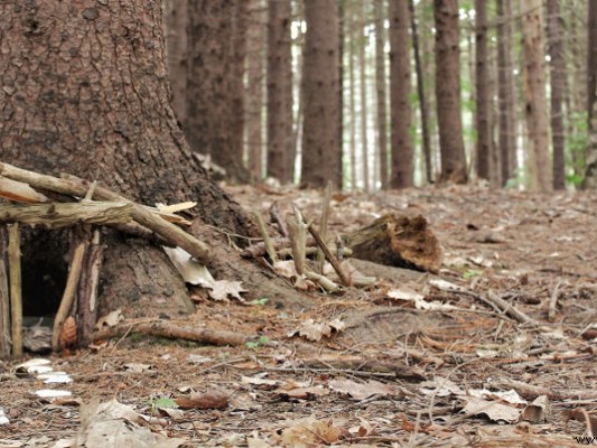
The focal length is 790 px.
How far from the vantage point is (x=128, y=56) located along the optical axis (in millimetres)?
4202

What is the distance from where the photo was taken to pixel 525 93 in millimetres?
13095

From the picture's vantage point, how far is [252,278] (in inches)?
170

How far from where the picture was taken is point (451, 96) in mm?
11370

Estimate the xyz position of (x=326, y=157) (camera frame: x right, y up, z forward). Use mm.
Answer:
(370, 890, 10556)

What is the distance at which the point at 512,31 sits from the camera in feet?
73.9

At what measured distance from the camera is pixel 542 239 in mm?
7086

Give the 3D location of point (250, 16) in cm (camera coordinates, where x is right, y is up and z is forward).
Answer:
(-97, 419, 1583)

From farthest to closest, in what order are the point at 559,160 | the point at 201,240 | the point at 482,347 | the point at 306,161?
1. the point at 559,160
2. the point at 306,161
3. the point at 201,240
4. the point at 482,347

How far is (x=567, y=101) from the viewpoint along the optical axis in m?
30.6

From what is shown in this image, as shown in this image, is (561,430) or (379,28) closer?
(561,430)

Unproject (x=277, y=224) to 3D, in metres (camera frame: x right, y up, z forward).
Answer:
(-0.14, 0.00, 5.11)

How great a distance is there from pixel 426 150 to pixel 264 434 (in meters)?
15.0

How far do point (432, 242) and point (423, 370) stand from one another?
2270 millimetres

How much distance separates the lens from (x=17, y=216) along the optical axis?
11.9 feet

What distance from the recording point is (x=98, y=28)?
13.5ft

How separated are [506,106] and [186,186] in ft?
63.4

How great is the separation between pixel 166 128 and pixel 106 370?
162 centimetres

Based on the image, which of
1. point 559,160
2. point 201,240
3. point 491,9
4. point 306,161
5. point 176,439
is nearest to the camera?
point 176,439

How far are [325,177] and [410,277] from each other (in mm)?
5568

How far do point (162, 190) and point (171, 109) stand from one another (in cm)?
49

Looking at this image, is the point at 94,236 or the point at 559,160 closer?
the point at 94,236

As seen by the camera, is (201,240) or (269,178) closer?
(201,240)
